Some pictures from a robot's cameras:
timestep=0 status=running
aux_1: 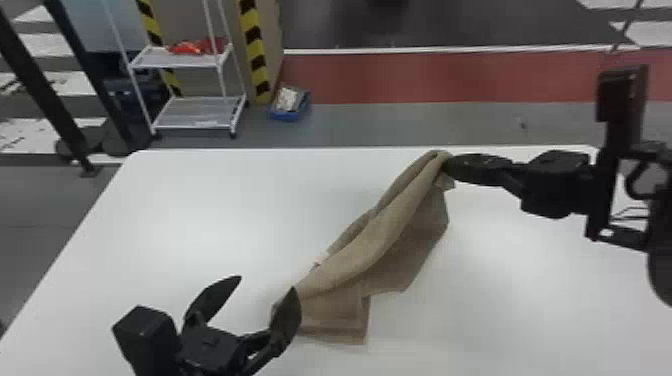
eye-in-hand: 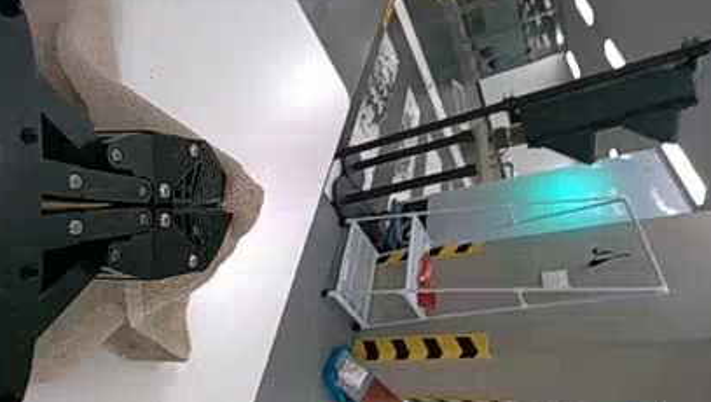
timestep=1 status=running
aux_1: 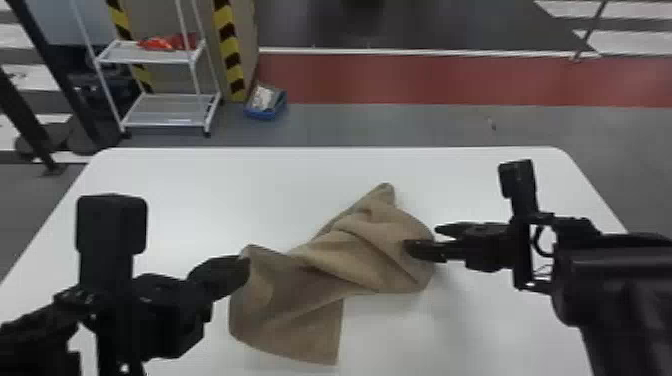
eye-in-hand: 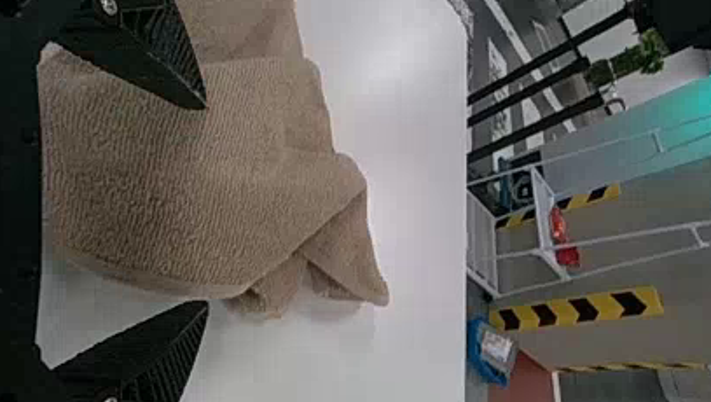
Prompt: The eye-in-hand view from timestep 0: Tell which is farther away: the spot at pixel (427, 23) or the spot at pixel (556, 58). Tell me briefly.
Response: the spot at pixel (556, 58)

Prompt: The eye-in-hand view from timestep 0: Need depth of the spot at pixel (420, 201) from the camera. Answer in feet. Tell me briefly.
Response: Roughly 9.8 feet from the viewpoint.

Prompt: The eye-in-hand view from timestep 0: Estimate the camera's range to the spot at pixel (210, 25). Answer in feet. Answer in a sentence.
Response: It's 1.8 feet away.

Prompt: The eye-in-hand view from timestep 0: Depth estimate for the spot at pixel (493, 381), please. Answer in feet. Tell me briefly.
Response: Roughly 7.2 feet.

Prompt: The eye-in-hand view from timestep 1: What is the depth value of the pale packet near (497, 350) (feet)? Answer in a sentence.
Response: It's roughly 6.1 feet from the lens.

